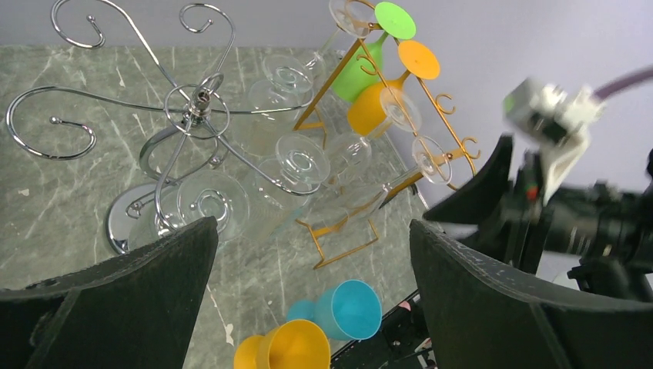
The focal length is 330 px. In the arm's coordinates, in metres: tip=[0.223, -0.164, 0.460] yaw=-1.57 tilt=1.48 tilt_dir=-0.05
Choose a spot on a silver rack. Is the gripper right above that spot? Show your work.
Silver rack: at (195, 111)
Spot straight below the gripper: (165, 344)
Gap right in the picture ≈ -0.057 m (measured in the arm's xy plane; from this camera angle, the point appears right of the landing spot)
Gap up in the picture ≈ 0.143 m
Picture right, in the arm's axes = (cos(yaw), sin(yaw)) = (cos(-1.57), sin(-1.57)) = (0.001, -1.000)
Picture up, in the arm's axes = (-sin(yaw), cos(yaw)) = (1.000, 0.001)
Move = gap right × picture right + gap up × picture up = -0.057 × (0.001, -1.000) + 0.143 × (1.000, 0.001) = (0.143, 0.057) m
Target = tip + move = (0.223, -0.164) + (0.143, 0.057) = (0.366, -0.107) m
Length of the move = √(0.143² + 0.057²) = 0.154 m
Lined up (within 0.02 m)? 0.154 ≥ 0.02, so no
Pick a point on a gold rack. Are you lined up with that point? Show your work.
Gold rack: at (459, 151)
Spot straight below the gripper: (165, 344)
Gap right in the picture ≈ 0.281 m
Gap up in the picture ≈ 0.230 m
Picture right, in the arm's axes = (cos(yaw), sin(yaw)) = (cos(-1.57), sin(-1.57)) = (0.001, -1.000)
Picture up, in the arm's axes = (-sin(yaw), cos(yaw)) = (1.000, 0.001)
Move = gap right × picture right + gap up × picture up = 0.281 × (0.001, -1.000) + 0.230 × (1.000, 0.001) = (0.230, -0.281) m
Target = tip + move = (0.223, -0.164) + (0.230, -0.281) = (0.453, -0.445) m
Length of the move = √(0.230² + (-0.281)²) = 0.363 m
Lined up (within 0.02 m)? 0.363 ≥ 0.02, so no
